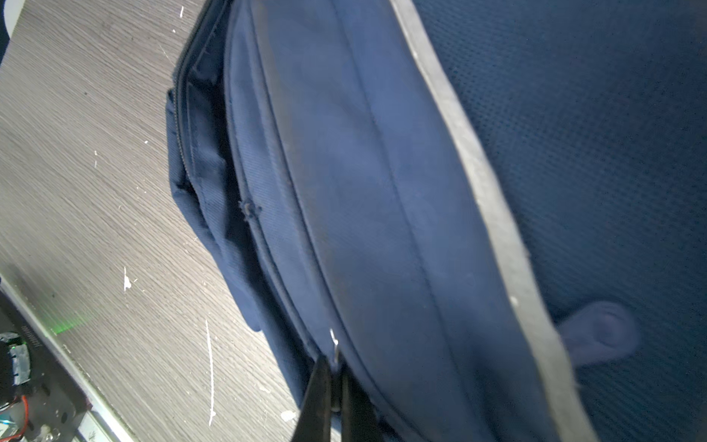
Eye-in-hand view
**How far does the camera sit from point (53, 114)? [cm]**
Depth: 26.3 centimetres.

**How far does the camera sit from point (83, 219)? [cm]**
Depth: 24.6 centimetres.

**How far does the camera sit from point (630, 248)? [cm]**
Depth: 6.5 centimetres.

